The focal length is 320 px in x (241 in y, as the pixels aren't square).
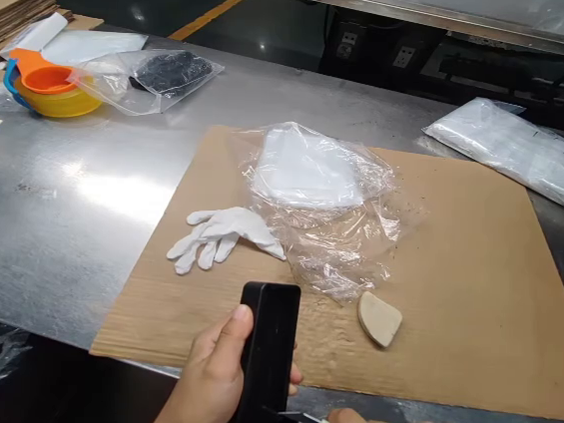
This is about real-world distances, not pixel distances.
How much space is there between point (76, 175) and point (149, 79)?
228 millimetres

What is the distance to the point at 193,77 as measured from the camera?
1.786ft

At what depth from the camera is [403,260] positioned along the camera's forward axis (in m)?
0.43

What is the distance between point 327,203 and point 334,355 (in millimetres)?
240

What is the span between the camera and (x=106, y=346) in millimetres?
340

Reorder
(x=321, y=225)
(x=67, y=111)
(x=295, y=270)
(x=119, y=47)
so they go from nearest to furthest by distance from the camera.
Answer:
1. (x=295, y=270)
2. (x=321, y=225)
3. (x=67, y=111)
4. (x=119, y=47)

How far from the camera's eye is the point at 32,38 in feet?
1.75

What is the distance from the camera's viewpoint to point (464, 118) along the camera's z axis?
55.2 centimetres

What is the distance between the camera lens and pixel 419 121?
58.8 centimetres

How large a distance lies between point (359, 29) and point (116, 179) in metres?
0.76

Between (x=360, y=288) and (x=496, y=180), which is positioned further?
(x=496, y=180)

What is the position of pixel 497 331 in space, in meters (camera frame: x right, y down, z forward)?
(0.256, 0.188, 0.392)

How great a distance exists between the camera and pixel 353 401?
0.34m

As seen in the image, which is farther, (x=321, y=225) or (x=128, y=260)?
(x=321, y=225)

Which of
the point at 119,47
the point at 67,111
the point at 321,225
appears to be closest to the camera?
the point at 321,225

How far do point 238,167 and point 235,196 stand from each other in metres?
0.06

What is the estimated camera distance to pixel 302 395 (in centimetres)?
33.6

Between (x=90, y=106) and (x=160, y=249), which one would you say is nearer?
(x=160, y=249)

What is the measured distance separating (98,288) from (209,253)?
0.433 feet

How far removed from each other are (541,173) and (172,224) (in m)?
0.58

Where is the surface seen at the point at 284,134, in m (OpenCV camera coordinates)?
(0.004, -0.153, 0.460)

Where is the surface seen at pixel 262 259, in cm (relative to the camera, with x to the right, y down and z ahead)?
(-2.5, 7.8, 40.6)

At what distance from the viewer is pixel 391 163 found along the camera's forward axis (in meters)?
0.51
